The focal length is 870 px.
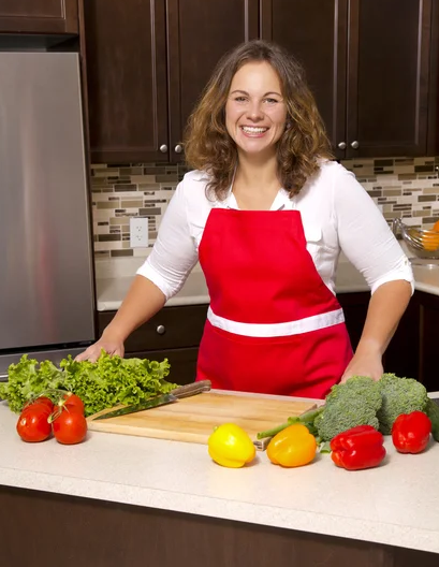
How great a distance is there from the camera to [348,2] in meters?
3.59

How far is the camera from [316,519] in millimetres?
1356

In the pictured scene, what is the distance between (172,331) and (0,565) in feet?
5.61

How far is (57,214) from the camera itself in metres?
3.11

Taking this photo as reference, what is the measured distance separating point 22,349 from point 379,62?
192cm

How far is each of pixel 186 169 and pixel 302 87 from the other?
1701mm

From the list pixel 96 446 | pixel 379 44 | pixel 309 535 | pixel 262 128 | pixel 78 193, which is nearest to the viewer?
pixel 309 535

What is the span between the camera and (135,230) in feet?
12.7

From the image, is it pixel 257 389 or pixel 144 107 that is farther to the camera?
pixel 144 107

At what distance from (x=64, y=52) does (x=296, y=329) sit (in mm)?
1550

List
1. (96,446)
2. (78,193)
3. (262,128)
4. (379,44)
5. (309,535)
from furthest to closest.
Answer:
(379,44), (78,193), (262,128), (96,446), (309,535)

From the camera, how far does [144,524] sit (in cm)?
153

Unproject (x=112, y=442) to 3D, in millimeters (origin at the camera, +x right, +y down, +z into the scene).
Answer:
(-211, 313, 1709)

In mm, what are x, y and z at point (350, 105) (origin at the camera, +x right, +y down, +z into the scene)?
(556, -754, 3673)

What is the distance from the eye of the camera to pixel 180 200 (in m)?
2.43

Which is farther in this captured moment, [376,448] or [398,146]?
[398,146]

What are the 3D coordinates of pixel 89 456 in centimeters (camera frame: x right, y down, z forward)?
(-24, 33, 163)

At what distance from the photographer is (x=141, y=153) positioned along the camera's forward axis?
135 inches

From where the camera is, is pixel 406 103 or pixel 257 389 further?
pixel 406 103

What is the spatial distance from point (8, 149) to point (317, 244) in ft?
4.13

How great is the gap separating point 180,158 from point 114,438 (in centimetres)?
193

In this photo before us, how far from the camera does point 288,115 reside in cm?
229

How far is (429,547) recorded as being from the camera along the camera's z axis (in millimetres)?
1307
